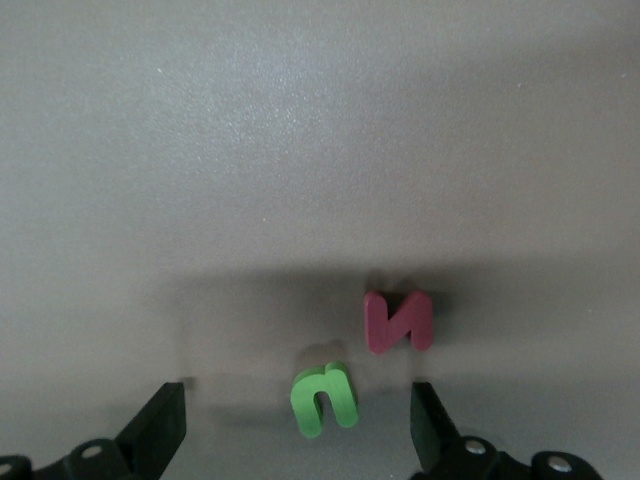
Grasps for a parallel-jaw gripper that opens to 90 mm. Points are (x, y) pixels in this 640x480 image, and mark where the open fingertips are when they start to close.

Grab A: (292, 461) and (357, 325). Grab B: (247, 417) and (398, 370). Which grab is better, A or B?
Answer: B

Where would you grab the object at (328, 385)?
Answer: [[267, 411], [380, 382]]

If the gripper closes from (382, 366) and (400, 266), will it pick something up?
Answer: Yes

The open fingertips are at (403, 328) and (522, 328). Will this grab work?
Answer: No

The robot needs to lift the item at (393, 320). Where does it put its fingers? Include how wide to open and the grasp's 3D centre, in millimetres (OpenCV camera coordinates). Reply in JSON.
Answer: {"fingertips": [[335, 320], [455, 316]], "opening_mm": 47, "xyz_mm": [28, 29, 151]}

